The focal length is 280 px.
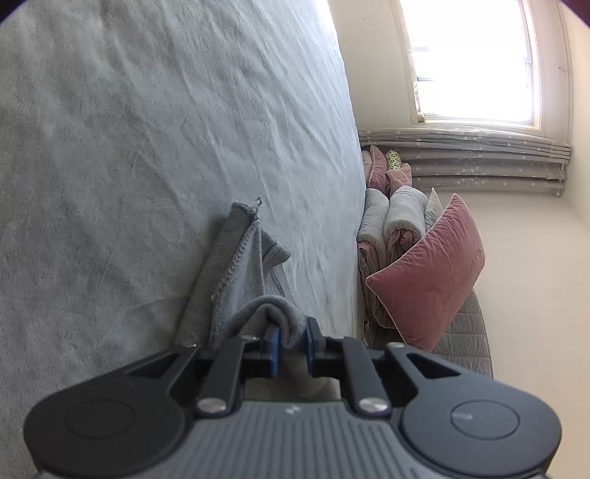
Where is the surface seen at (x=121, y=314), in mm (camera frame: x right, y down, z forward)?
(-82, 26, 112)

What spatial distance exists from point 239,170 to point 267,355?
17.3 centimetres

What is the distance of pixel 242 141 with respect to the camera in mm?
228

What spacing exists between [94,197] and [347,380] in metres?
0.12

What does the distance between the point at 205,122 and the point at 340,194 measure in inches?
22.12

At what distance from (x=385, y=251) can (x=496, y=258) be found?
120.2 centimetres

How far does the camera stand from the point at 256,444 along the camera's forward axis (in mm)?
50

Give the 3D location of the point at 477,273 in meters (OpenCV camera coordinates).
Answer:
(0.825, 0.063, 1.031)

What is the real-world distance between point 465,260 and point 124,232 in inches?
44.26

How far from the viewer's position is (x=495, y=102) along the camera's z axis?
171.3cm

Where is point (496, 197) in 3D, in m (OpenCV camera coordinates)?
(1.953, -0.600, 2.065)

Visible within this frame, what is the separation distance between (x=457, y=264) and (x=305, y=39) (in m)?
0.90

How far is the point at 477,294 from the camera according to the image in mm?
1401

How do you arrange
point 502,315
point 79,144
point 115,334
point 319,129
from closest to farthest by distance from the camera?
point 79,144
point 115,334
point 319,129
point 502,315

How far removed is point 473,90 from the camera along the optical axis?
1738 mm

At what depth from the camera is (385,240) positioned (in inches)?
40.60

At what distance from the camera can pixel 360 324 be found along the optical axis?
97.1 cm

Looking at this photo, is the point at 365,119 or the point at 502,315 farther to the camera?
the point at 365,119

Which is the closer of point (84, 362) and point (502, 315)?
point (84, 362)

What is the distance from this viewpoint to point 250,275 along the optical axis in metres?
0.20

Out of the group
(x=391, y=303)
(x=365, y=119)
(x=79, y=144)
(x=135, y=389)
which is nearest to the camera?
(x=135, y=389)

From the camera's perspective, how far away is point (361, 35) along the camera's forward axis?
1.62 m
